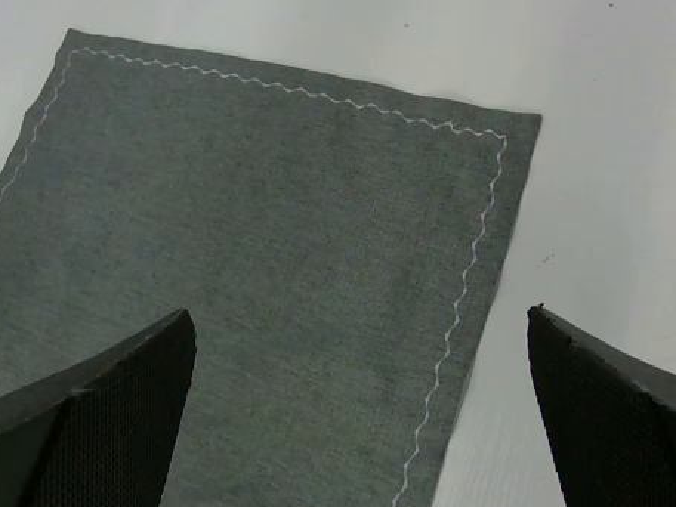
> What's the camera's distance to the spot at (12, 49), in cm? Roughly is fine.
62 cm
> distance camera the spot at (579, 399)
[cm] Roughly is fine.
11 cm
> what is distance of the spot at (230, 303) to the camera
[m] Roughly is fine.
0.45 m
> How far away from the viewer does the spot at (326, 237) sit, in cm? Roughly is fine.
44 cm
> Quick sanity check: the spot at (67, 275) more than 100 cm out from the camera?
No
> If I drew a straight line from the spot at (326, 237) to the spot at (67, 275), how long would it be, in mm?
241 mm
